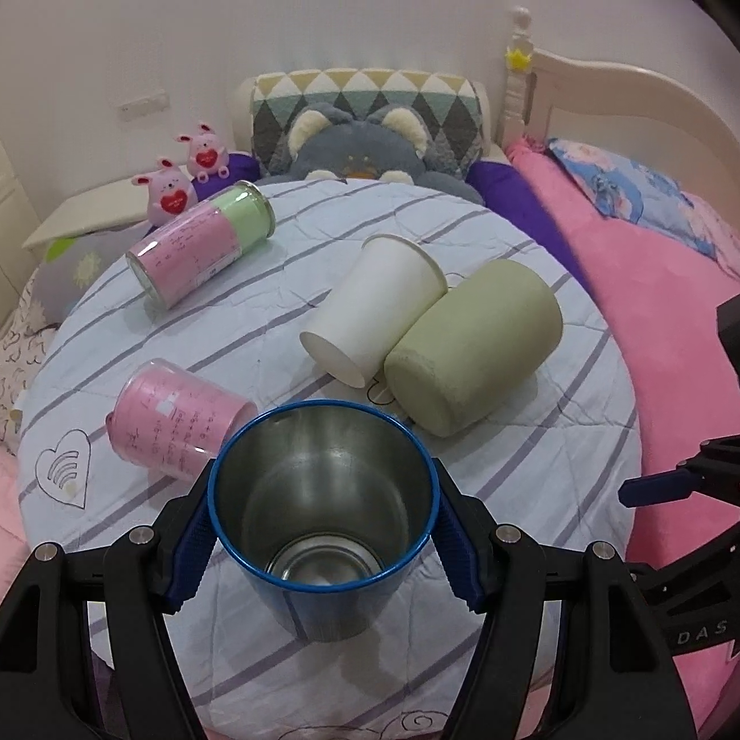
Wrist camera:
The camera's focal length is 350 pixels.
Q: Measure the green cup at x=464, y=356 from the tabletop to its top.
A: It's 70 millimeters tall.
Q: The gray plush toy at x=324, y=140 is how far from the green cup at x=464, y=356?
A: Roughly 813 millimeters in a straight line.
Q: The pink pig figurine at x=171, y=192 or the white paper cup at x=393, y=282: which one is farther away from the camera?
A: The pink pig figurine is the more distant one.
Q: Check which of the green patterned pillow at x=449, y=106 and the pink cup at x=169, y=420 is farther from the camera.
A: The green patterned pillow.
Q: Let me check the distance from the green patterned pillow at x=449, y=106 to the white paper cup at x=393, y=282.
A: Looks like 907 millimeters.
